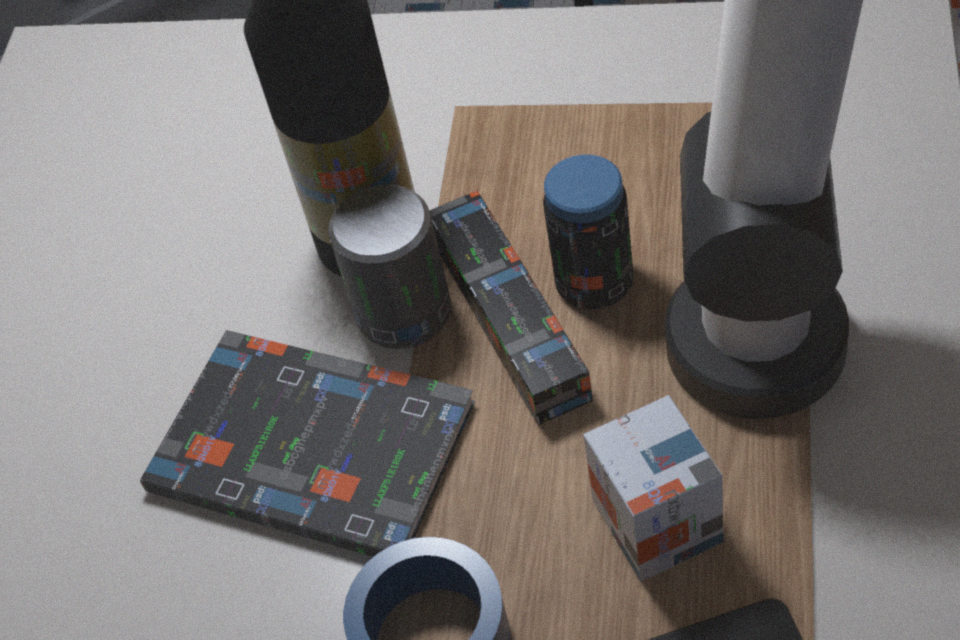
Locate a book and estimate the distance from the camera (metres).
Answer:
(310,443), 1.098 metres

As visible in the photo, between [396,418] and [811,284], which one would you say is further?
[396,418]

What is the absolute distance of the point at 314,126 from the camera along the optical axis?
42.19 inches

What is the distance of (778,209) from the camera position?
932mm

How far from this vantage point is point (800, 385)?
3.452 ft

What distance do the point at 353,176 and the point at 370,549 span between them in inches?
10.66

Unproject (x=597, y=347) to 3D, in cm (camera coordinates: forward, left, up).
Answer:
(113.5, -8.7, -2.0)

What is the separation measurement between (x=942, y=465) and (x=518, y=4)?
1.801 metres

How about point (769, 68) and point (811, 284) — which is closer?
point (769, 68)

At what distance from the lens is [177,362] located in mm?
1181

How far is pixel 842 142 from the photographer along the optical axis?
1.228 m

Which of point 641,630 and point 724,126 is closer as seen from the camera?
point 724,126

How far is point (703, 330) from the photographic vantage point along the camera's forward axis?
3.570 ft

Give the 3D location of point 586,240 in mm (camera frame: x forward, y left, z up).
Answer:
(1086, -76, 56)

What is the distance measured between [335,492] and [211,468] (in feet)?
0.315

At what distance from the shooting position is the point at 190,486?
1.089m

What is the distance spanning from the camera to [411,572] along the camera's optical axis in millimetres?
1008

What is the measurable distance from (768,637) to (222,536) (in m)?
0.384
